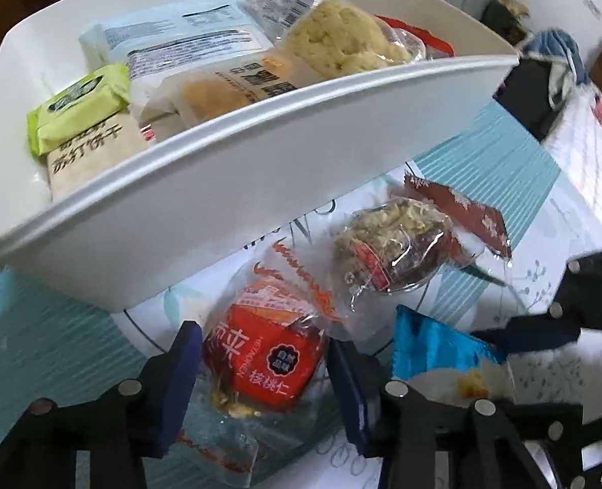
Pick the nearer of the cream cracker packet @ column 90, row 160 and the red-orange label @ column 268, row 363.

The red-orange label

Pick the nearer of the lime-green packet @ column 79, row 107 and the pale blue-and-white pack @ column 179, row 34.

The lime-green packet

Pick the nearer of pixel column 301, row 216 and the blue foil snack packet @ column 437, row 347.

The blue foil snack packet @ column 437, row 347

Pick the nearer of pixel column 416, row 151 and pixel column 227, row 69.

Pixel column 227, row 69

Pick the nearer of pixel column 398, row 285 and pixel column 436, row 123.

Pixel column 398, row 285

Pick the nearer of pixel column 472, row 237 and pixel column 23, row 178.

Pixel column 23, row 178

